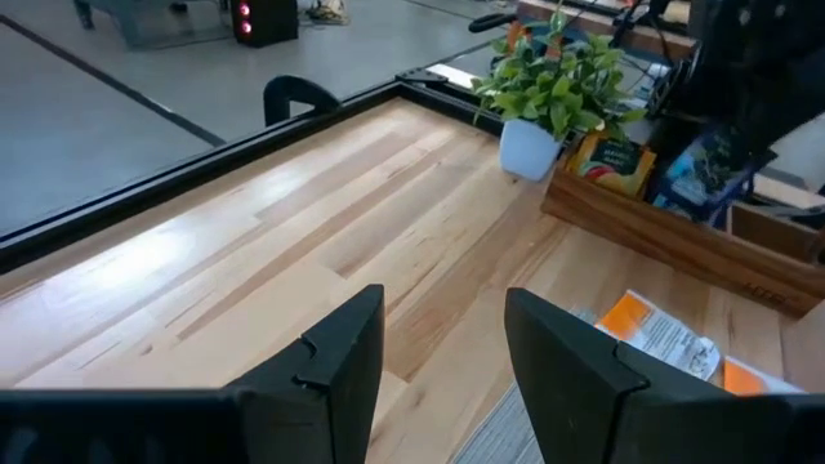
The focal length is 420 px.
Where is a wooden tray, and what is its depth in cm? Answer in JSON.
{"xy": [780, 281], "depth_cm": 35.6}
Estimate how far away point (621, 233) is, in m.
0.403
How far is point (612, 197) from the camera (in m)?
0.395
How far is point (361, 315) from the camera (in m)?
0.085
